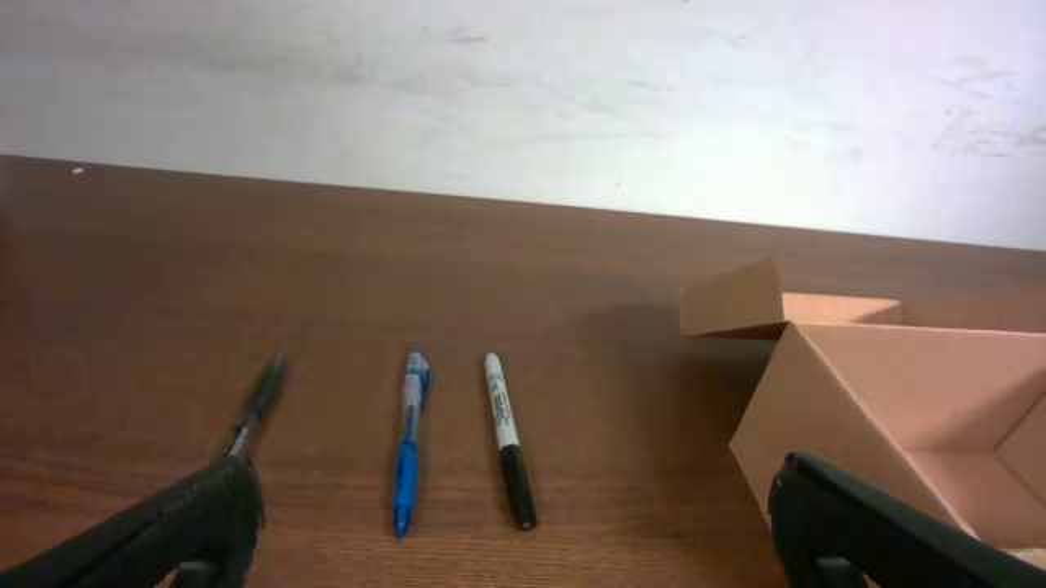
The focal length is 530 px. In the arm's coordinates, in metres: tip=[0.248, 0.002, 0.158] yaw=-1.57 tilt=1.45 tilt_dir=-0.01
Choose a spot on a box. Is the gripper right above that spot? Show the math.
Box: at (902, 384)
Where the gripper would land: below the image
Error right in the image: about 0.243 m
Error up in the image: about 0.176 m
Image right, in the arm's axes = (cos(yaw), sin(yaw)) = (cos(-1.57), sin(-1.57)) = (0.001, -1.000)
Image up, in the arm's axes = (-sin(yaw), cos(yaw)) = (1.000, 0.001)
Move = error right * image right + error up * image up = 0.243 * (0.001, -1.000) + 0.176 * (1.000, 0.001) = (0.176, -0.243) m
Goal = tip + move = (0.248, 0.002) + (0.176, -0.243) = (0.424, -0.241) m
Length of the move = sqrt(0.176^2 + (-0.243)^2) = 0.300 m
Lined up (within 0.02 m)? 0.300 >= 0.02, so no
